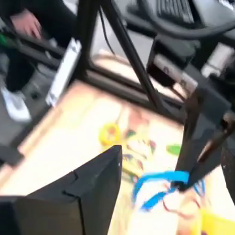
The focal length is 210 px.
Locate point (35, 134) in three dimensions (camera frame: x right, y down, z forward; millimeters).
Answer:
(-155, 32, 439)

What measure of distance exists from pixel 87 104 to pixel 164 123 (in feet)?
0.661

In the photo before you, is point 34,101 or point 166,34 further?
point 34,101

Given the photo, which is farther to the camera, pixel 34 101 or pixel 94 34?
pixel 34 101

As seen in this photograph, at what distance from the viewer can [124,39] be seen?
45.1cm

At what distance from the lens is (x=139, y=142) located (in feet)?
1.543

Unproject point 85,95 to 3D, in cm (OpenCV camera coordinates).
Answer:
(-7.6, -5.4, 54.3)

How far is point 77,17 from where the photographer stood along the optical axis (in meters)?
0.450

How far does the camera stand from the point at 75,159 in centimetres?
42.3

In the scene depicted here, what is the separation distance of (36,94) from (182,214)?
51.44 inches

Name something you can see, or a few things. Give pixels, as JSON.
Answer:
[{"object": "band", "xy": [156, 185]}]

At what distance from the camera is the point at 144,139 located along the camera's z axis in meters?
0.482

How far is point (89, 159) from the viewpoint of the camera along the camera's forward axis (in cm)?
42.9

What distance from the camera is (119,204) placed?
383 millimetres

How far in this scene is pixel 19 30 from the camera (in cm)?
59.5

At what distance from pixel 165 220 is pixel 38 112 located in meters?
0.334

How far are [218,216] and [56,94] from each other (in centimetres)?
40.9

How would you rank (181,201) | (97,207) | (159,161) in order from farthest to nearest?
(159,161), (181,201), (97,207)
